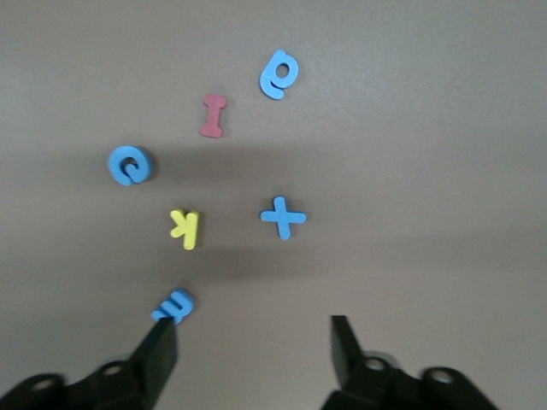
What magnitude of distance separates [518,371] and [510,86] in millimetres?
278

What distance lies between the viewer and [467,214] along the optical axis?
28.8 cm

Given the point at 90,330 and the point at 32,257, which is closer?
the point at 32,257

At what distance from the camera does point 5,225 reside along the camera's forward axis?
0.934 ft

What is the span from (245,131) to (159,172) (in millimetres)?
80

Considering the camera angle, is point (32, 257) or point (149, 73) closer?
point (149, 73)

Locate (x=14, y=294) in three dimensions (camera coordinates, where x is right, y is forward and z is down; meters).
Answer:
(-0.240, 0.302, 0.081)

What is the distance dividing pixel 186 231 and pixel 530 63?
30.6cm

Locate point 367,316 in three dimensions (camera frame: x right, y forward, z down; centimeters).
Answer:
(8.8, 31.4, 10.5)

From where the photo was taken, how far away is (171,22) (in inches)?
9.67

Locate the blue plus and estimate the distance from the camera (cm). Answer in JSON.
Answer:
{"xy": [283, 217], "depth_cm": 28.1}

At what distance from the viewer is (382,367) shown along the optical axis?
0.349ft

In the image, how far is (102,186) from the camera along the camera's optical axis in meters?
0.28

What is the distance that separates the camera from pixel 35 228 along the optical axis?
0.29 metres

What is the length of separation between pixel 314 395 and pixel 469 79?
1.066 feet

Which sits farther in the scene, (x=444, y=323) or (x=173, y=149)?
(x=444, y=323)

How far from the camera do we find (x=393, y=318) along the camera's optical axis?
12.37 inches

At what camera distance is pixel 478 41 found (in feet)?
0.82
